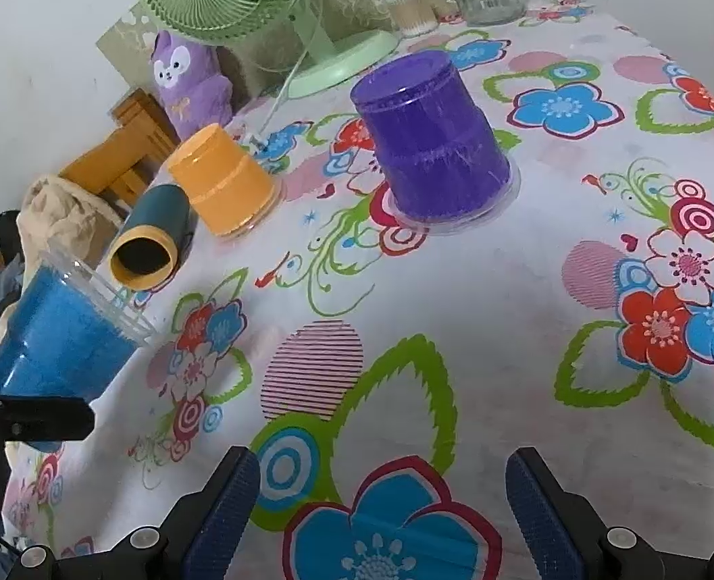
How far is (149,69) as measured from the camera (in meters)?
0.63

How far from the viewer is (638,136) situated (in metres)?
0.20

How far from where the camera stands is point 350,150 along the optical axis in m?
0.33

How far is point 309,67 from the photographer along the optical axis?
518 millimetres

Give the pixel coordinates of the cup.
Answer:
(55, 337)

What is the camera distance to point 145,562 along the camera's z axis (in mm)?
58

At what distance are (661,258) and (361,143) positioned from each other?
247 mm

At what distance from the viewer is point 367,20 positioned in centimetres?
55.6

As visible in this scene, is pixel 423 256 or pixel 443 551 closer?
pixel 443 551

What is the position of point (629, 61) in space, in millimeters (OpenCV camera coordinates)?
(220, -203, 254)

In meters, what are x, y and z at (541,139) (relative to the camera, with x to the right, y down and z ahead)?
(0.112, -0.097, 0.230)

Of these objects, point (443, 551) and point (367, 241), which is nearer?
point (443, 551)

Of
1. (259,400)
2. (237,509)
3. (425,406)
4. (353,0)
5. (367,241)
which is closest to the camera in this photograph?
(237,509)

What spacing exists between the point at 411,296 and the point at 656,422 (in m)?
0.12

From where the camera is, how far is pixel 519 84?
0.947 feet

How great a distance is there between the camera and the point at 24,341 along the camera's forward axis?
133mm

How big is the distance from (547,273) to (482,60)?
285 mm

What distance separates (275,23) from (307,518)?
50.4 cm
